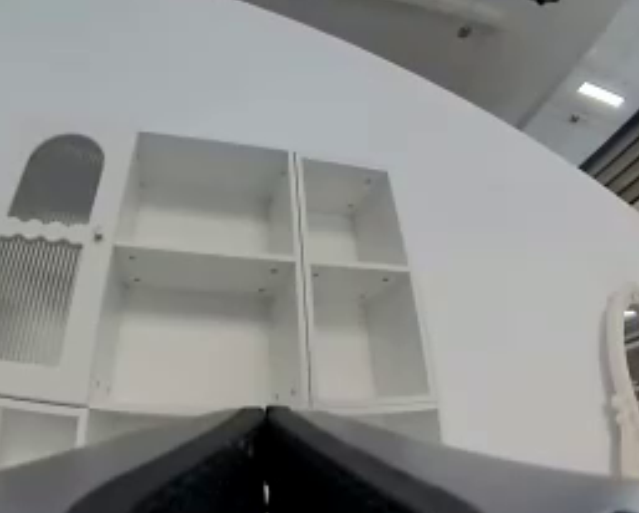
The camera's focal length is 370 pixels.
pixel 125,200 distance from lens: 29.8 in.
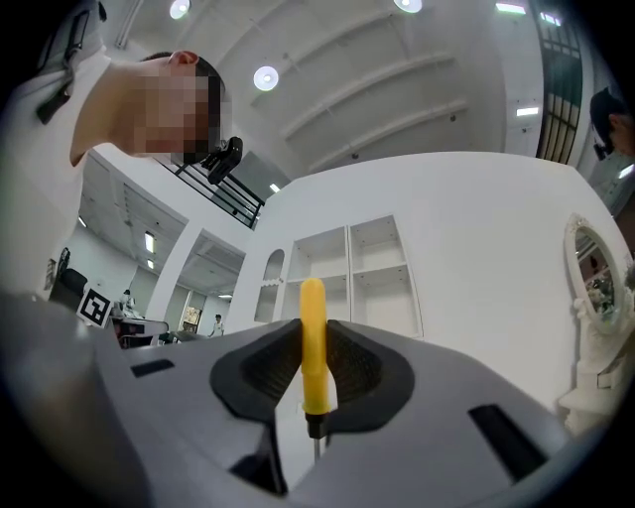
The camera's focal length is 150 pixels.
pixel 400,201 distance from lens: 40.8 in.
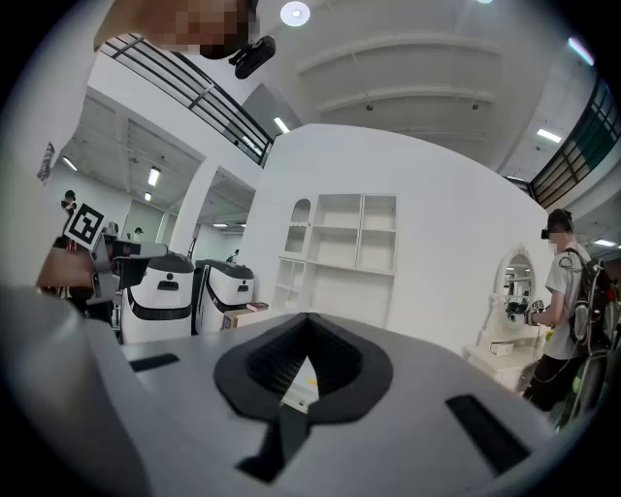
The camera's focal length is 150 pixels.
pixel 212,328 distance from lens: 46.7 in.
